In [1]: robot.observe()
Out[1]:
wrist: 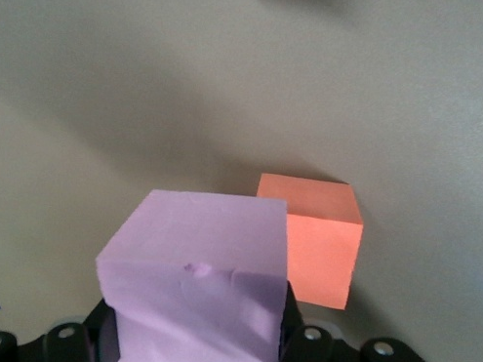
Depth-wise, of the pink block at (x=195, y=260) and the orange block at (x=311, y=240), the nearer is the pink block.
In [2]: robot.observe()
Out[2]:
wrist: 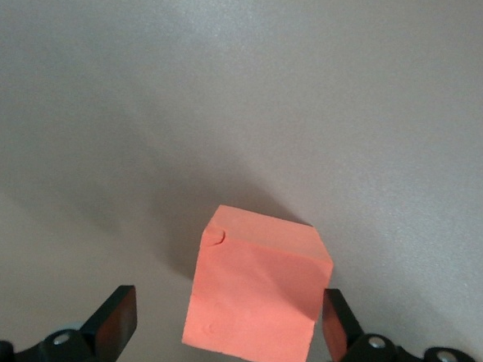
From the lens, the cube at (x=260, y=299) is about 15 centimetres away.
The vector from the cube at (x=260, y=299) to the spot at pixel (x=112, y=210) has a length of 12 centimetres.
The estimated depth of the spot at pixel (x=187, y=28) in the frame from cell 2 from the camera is 19 centimetres.
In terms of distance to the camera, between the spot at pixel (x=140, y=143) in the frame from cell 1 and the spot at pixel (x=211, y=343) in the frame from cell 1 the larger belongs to the spot at pixel (x=140, y=143) in the frame from cell 1.
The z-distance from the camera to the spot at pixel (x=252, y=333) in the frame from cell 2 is 15 centimetres.
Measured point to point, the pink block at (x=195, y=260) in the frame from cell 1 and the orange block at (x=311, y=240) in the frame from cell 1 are 12 centimetres apart.
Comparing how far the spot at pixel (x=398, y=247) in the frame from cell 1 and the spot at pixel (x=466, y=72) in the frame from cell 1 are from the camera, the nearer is the spot at pixel (x=466, y=72) in the frame from cell 1.
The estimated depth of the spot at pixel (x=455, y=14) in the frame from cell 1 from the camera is 22 centimetres.
